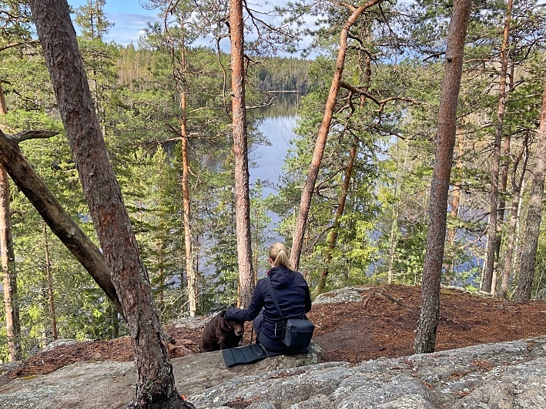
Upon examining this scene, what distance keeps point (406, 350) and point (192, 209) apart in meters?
11.2

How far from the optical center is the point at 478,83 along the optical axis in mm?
9734

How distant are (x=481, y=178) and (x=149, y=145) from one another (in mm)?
10065

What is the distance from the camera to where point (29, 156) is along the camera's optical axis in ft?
29.7

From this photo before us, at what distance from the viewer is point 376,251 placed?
1127 cm

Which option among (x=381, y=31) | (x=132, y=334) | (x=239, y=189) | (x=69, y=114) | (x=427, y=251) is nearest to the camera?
(x=69, y=114)

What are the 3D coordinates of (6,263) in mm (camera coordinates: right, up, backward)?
(-6492, -1440, -8547)

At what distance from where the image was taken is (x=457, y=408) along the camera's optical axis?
6.65 ft

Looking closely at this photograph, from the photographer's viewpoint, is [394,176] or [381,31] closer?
[381,31]

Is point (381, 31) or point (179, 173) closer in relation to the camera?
point (381, 31)

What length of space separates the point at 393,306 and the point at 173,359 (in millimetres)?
4345

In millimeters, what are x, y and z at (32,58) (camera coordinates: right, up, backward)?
(-7215, 4372, -10378)

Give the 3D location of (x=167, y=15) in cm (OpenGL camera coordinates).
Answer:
(-154, 276, -508)

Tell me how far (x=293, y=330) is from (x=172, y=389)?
1.35 metres

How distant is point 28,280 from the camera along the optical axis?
38.7ft

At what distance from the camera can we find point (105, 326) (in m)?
15.2

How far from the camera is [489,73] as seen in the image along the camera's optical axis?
9.55 m

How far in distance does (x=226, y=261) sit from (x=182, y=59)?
9850 mm

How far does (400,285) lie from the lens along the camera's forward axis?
8742 mm

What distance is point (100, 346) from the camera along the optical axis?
249 inches

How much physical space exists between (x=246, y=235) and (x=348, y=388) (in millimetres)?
3411

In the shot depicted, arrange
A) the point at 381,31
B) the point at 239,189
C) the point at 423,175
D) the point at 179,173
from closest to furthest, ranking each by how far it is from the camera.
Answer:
the point at 239,189, the point at 381,31, the point at 423,175, the point at 179,173
